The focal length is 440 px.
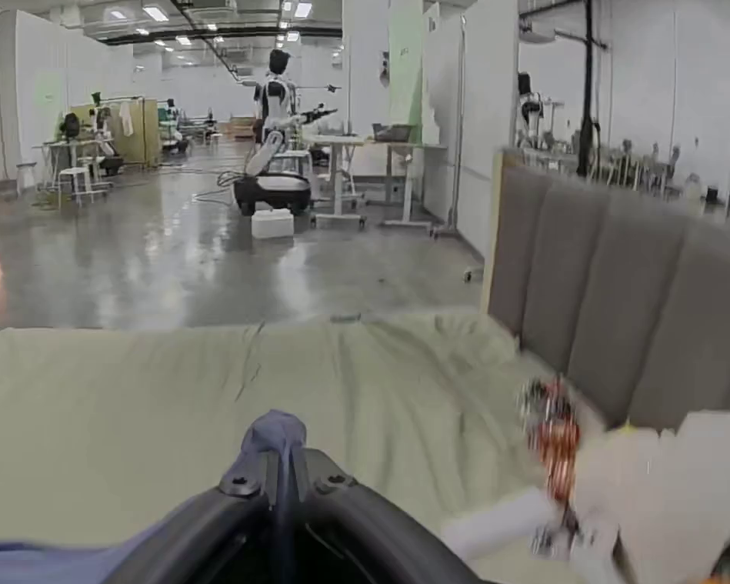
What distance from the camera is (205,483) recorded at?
50.4 centimetres

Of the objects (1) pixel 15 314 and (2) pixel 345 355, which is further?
(1) pixel 15 314

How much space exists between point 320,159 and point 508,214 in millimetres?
4129

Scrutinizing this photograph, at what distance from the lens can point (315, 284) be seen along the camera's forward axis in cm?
249.9

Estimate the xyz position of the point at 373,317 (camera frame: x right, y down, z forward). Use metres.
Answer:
(0.020, 0.056, 0.974)

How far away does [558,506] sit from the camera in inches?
19.03

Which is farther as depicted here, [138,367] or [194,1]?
[194,1]

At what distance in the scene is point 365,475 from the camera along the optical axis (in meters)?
0.54

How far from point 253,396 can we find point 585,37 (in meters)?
1.29

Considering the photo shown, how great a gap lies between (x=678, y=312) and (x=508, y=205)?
466 mm

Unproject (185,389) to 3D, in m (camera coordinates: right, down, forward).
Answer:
(-0.299, 0.170, 0.688)

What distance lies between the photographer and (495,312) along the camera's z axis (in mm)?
976

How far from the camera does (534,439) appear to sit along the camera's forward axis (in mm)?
605

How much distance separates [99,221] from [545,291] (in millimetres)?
4214

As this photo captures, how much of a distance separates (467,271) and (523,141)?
249.9 cm

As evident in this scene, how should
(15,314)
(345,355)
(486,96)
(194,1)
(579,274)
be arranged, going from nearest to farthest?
(579,274) → (345,355) → (15,314) → (486,96) → (194,1)

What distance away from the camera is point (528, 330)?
844 mm

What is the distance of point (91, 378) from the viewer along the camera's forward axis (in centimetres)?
67.8

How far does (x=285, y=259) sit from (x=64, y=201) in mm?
3718

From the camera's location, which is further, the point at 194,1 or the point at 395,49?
the point at 194,1

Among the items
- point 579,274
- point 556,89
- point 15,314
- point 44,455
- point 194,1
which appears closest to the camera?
point 44,455

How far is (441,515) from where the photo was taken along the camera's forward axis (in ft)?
1.57

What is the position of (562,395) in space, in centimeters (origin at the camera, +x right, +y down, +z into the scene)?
(32.9, 17.0, 67.3)
